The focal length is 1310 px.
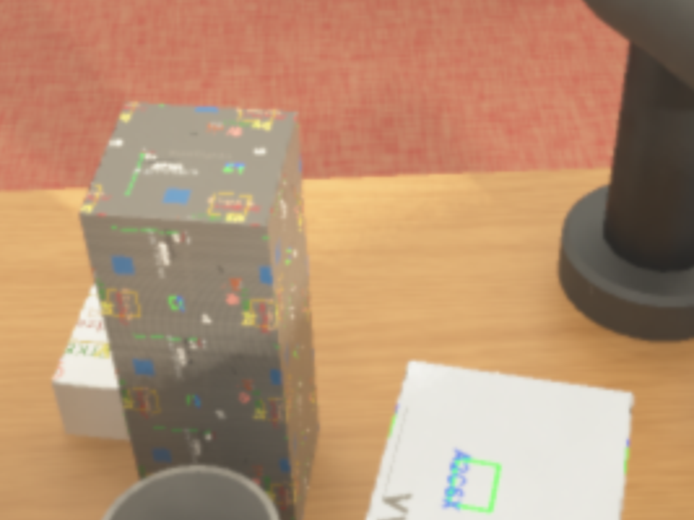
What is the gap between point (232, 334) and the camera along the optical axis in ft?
1.75

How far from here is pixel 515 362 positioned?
2.334 feet

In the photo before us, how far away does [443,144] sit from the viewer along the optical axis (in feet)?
6.15

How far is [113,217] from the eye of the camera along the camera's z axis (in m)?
0.50

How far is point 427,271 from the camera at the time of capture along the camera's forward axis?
767 mm

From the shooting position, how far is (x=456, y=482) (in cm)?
40.0

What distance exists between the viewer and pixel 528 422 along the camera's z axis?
0.42 metres
